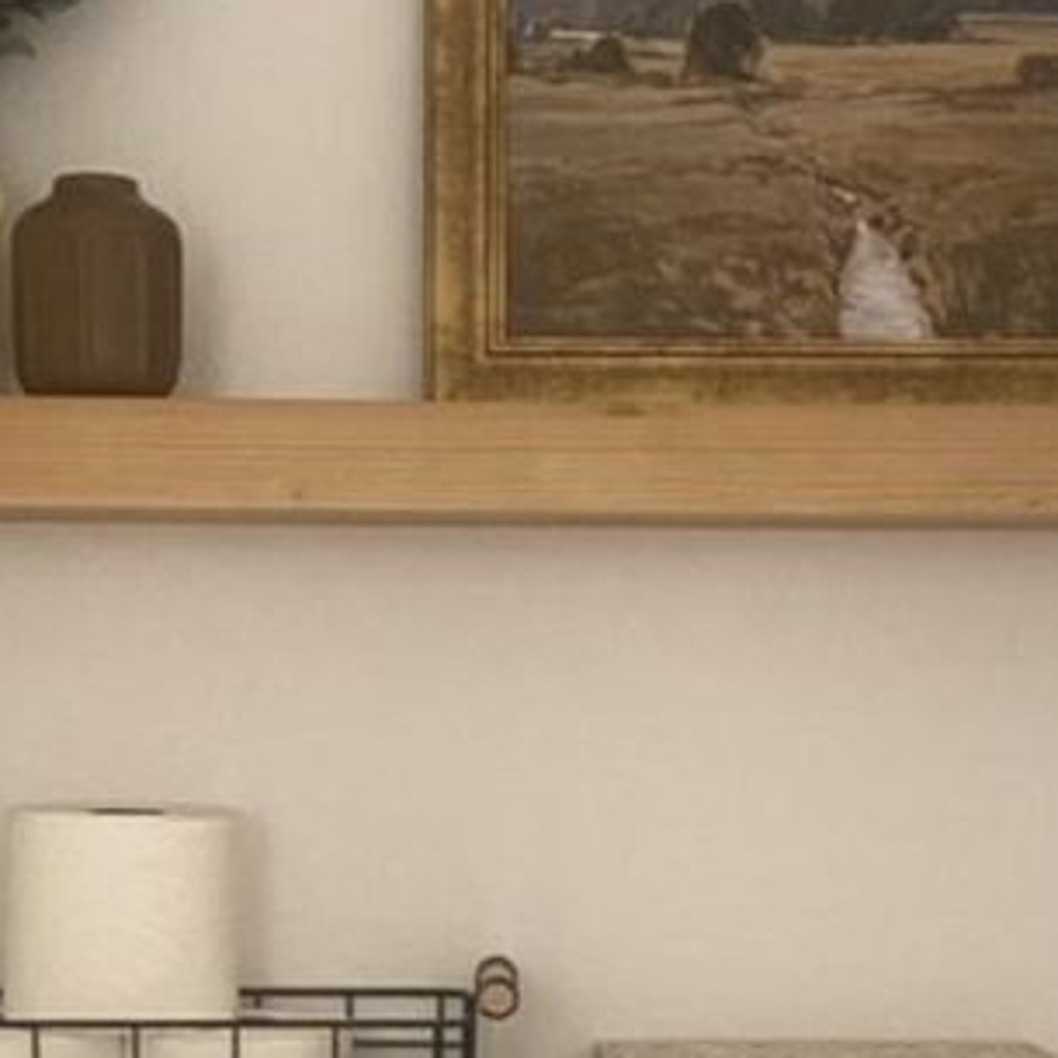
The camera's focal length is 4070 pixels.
Does the small brown ceramic vase located at (98, 293) measure less than 0.1 ft from side to side? True or false?
false
